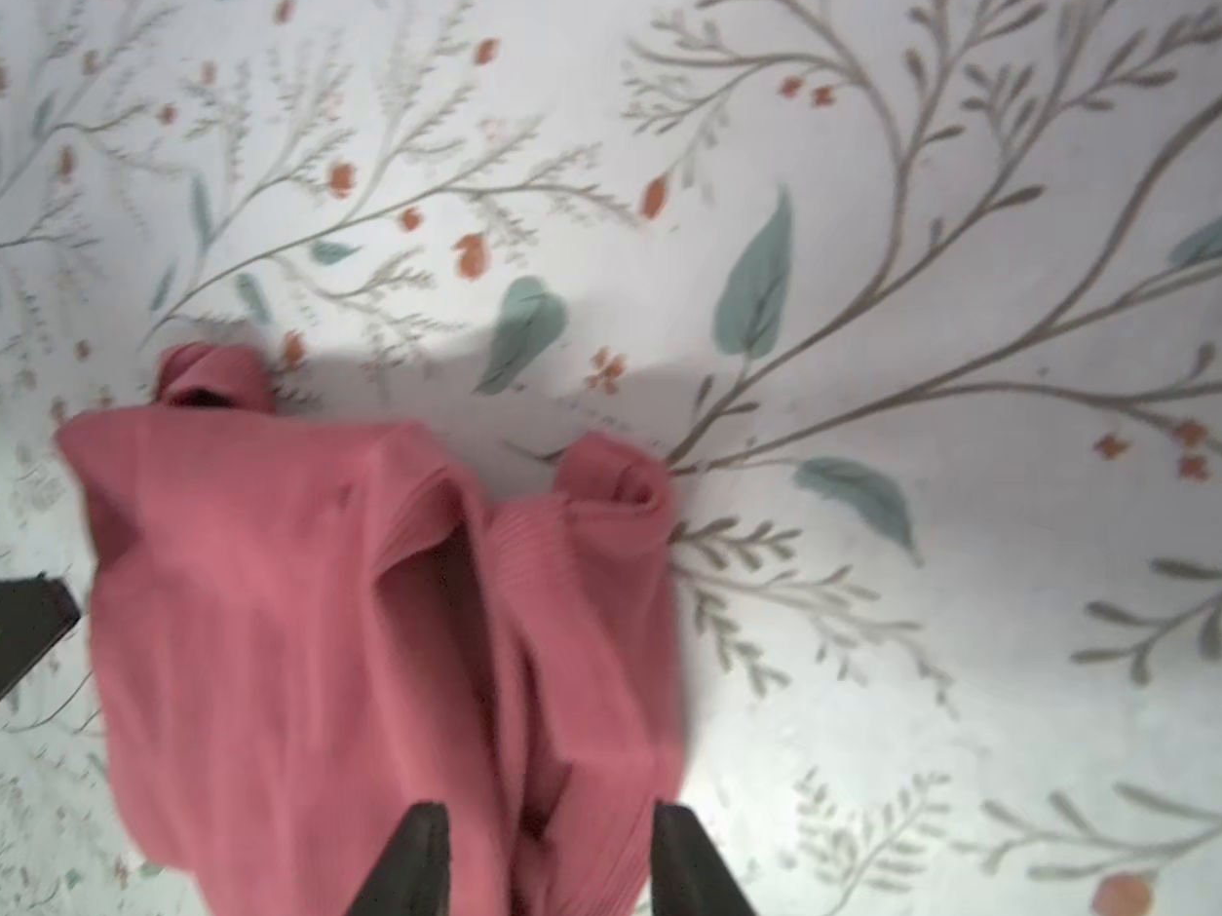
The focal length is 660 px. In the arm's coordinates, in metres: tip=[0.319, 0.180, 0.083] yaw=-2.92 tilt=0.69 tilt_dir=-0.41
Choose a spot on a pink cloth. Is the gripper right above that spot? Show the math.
Pink cloth: at (364, 641)
Spot straight below the gripper: (710, 678)
Error right in the image ≈ -0.073 m
Error up in the image ≈ 0.005 m
Image right, in the arm's axes = (cos(yaw), sin(yaw)) = (cos(-2.92), sin(-2.92)) = (-0.976, -0.220)
Image up, in the arm's axes = (-sin(yaw), cos(yaw)) = (0.220, -0.976)
Move = error right · image right + error up · image up = -0.073 · (-0.976, -0.220) + 0.005 · (0.220, -0.976) = (0.072, 0.011) m
Target = tip + move = (0.319, 0.180) + (0.072, 0.011) = (0.391, 0.191) m
Distance to move = √(0.072² + 0.011²) = 0.073 m
Lined up (within 0.02 m)? 0.073 ≥ 0.02, so no
